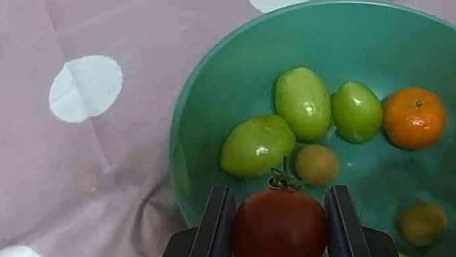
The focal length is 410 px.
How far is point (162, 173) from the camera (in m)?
0.218
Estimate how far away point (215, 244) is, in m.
0.091
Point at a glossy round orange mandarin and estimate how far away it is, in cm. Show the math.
Position in the image: (414, 118)
Endpoints: (414, 87), (414, 150)
Span in the image = 150 - 87 = 63 px
Real span ≈ 4.2 cm
Distance = focal length * real span / span in the image = 410 * 4.2 / 63 = 27.3 cm
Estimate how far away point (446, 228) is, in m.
0.229
